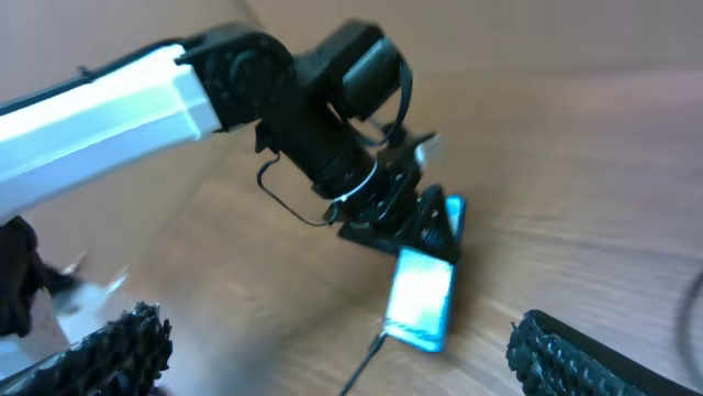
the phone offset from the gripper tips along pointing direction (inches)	7.6
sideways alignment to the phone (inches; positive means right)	2.6
